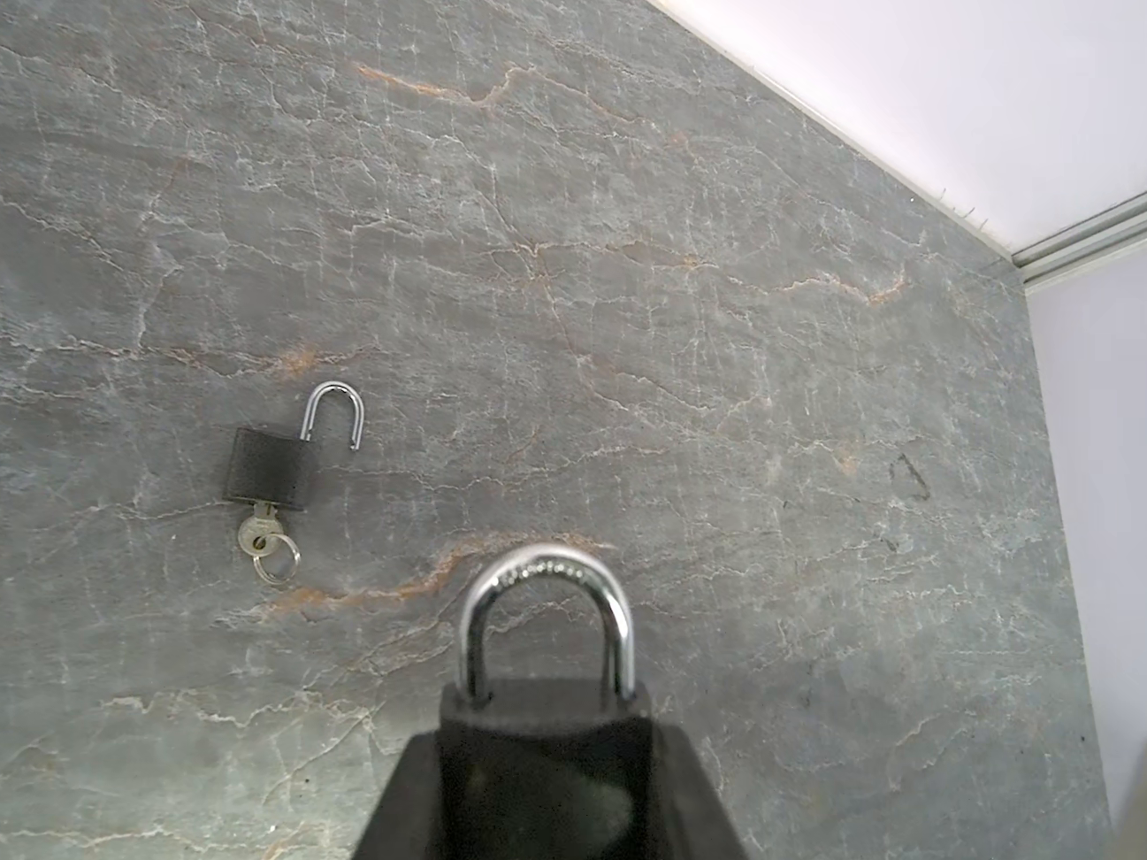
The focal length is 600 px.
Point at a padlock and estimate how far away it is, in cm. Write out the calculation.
Location: (543, 742)
Edge pixels: (440, 723), (651, 723)
Apparent size = 651 − 440 = 211 px
True size ≈ 3.1 cm
Depth = focal length × true size ÷ apparent size = 600 × 3.1 ÷ 211 = 8.8 cm
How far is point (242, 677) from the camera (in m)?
0.238
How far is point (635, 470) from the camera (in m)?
0.352
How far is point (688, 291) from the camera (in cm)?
40.9
